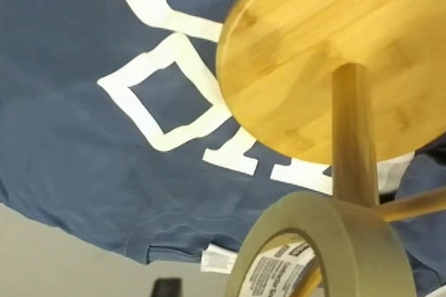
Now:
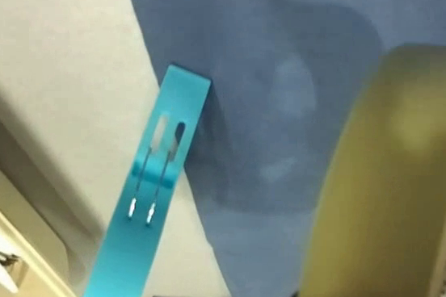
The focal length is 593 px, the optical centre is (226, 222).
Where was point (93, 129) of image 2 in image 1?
out of view
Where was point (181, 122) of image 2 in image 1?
out of view
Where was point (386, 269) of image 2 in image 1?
moved
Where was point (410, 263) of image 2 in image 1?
moved
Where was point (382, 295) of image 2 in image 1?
moved
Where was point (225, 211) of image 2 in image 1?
out of view
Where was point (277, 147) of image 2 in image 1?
out of view
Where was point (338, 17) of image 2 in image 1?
out of view
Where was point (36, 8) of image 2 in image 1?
out of view
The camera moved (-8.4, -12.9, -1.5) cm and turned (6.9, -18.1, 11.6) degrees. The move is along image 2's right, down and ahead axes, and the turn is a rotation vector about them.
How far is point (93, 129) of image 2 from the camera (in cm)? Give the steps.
Same point in image 1: out of view, so can't triangulate
Depth ≈ 33.2 cm
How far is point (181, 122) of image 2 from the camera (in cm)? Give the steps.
Same point in image 1: out of view, so can't triangulate
Depth ≈ 28.8 cm
